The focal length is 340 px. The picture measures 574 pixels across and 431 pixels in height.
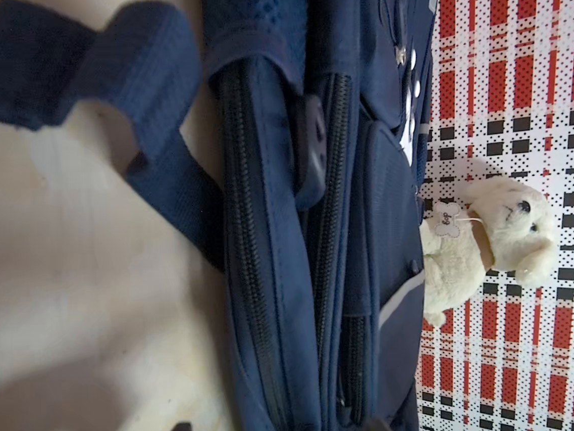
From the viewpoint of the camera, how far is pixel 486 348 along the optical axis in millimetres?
616

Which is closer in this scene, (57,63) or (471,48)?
(57,63)

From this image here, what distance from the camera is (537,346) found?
1.907 feet

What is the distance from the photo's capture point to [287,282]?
0.118 m

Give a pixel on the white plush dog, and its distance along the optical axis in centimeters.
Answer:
(485, 246), 50.0 centimeters

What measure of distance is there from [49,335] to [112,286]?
0.72 inches

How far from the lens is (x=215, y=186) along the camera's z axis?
0.420 feet

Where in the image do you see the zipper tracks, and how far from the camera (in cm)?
(250,239), 11.3 cm

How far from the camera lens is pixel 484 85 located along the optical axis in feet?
1.836

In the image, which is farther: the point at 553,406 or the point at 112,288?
the point at 553,406

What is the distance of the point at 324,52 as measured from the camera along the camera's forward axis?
12.7 cm

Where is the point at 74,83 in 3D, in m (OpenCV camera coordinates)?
(-0.039, -0.022, 0.063)

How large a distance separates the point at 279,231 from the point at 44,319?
6.9 cm

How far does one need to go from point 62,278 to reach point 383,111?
0.550 ft

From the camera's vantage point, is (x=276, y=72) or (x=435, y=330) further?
(x=435, y=330)

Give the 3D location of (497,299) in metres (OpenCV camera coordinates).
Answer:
(0.366, 0.139, 0.596)

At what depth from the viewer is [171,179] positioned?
0.107m

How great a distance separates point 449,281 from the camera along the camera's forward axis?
51.0cm
